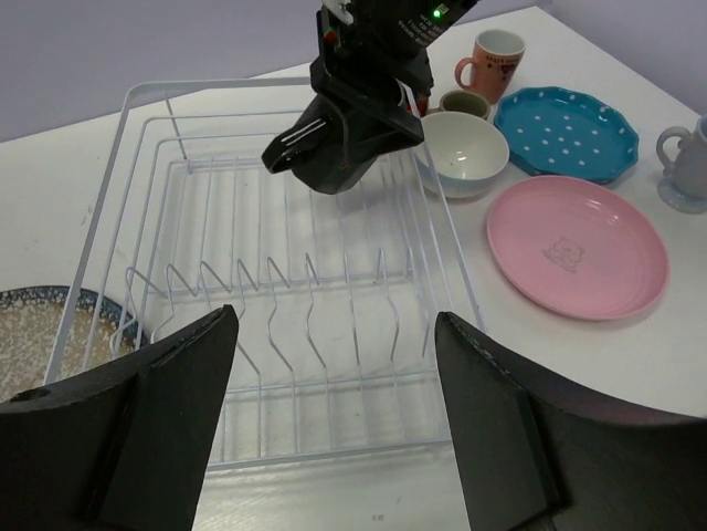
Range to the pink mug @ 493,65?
Approximately 58.6 cm
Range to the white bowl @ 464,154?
Approximately 55.4 cm
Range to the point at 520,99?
Approximately 63.3 cm
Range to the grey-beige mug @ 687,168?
Approximately 51.3 cm
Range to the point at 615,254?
Approximately 49.4 cm
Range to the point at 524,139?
Approximately 59.4 cm
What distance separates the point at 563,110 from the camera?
Approximately 63.5 cm
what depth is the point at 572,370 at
Approximately 42.2 cm
